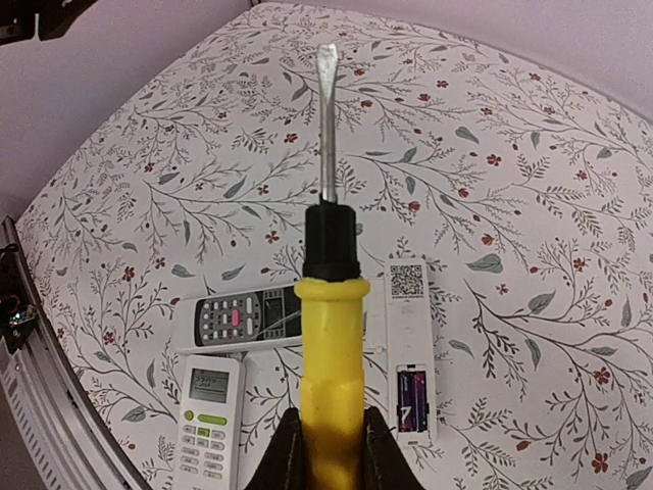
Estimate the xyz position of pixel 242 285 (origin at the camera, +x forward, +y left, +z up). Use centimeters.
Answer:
(32.2, 8.1, -4.0)

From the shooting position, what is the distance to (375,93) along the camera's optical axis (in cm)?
42.1

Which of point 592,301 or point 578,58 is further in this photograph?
point 578,58

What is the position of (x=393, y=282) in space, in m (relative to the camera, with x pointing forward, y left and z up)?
(0.274, -0.052, -0.031)

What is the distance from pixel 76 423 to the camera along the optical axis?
27.5 cm

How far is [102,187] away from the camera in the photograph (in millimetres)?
440

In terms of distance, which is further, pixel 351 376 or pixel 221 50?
pixel 221 50

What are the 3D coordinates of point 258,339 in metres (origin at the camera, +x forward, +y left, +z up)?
(0.276, 0.057, -0.079)

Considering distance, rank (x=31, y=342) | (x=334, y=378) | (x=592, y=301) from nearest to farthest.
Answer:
(x=334, y=378) → (x=592, y=301) → (x=31, y=342)

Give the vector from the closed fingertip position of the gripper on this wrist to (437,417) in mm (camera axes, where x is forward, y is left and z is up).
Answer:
(144, -83, -82)

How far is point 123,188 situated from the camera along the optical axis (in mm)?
427

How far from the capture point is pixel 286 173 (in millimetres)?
378

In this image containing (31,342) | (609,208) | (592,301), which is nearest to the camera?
(592,301)

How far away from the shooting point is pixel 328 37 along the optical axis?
0.515 meters

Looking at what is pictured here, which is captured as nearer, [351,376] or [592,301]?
[351,376]

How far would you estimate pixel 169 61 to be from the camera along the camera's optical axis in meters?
0.634

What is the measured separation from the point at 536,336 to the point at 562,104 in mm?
317

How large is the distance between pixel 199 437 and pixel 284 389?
0.084 metres

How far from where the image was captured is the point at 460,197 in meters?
0.326

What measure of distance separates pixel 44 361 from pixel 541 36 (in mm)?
812

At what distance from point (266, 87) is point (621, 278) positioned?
50.4cm

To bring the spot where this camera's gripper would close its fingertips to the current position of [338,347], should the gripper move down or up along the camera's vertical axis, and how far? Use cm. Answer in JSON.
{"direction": "up", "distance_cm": 2.7}

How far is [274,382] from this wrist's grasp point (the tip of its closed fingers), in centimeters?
19.7

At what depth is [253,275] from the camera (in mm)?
325

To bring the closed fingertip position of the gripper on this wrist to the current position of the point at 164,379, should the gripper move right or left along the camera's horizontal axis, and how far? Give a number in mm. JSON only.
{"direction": "left", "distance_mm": 156}

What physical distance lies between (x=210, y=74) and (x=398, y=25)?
33.1 centimetres
